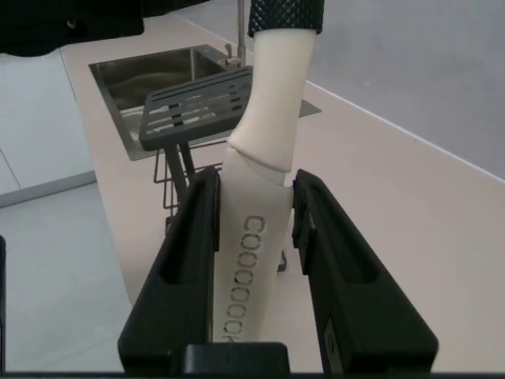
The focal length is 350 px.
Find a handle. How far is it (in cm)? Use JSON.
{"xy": [296, 17], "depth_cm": 9.8}
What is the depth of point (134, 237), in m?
0.441
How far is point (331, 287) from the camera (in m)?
0.078
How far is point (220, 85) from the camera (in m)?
0.343
